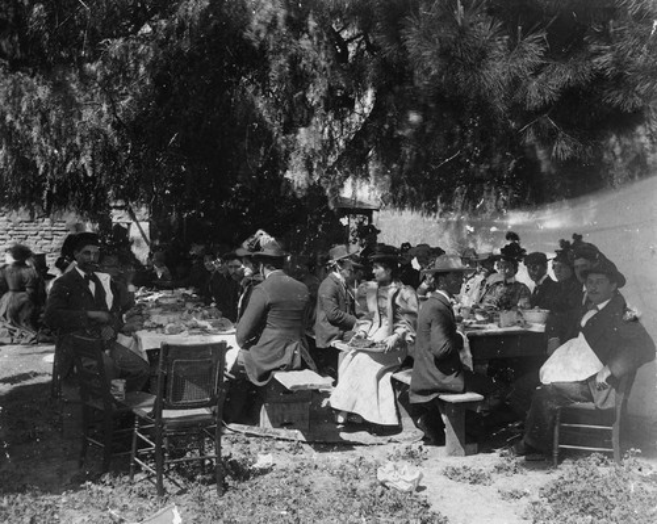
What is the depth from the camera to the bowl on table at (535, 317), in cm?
748.4
